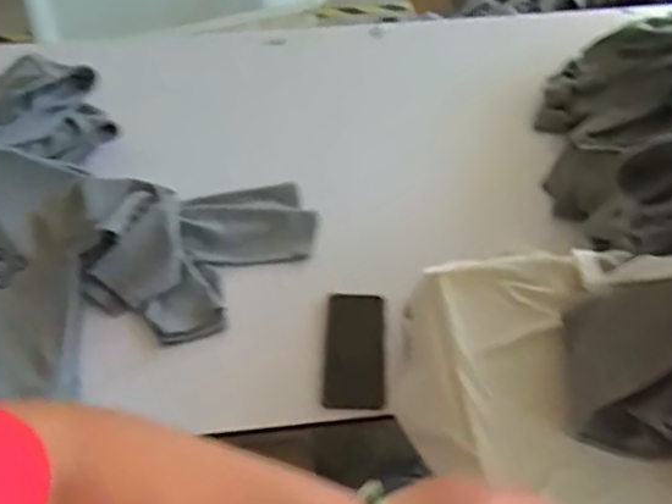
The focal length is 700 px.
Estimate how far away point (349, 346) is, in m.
0.849
